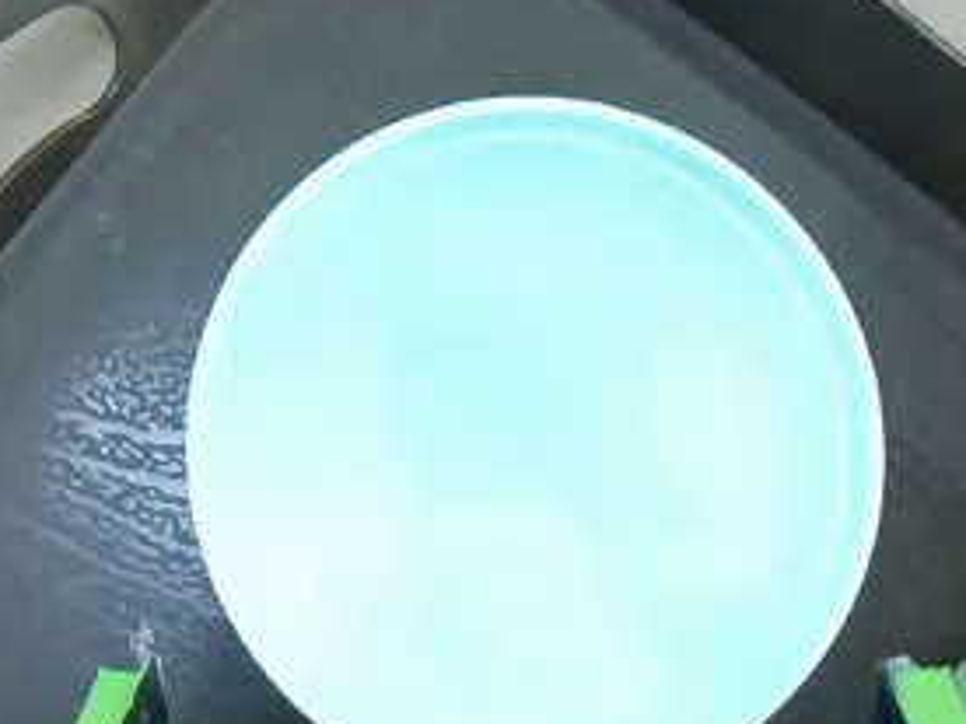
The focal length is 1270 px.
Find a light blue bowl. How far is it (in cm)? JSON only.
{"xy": [540, 459], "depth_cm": 19.9}
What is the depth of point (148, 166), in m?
0.250
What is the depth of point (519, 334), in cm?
20.1
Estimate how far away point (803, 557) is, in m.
0.200
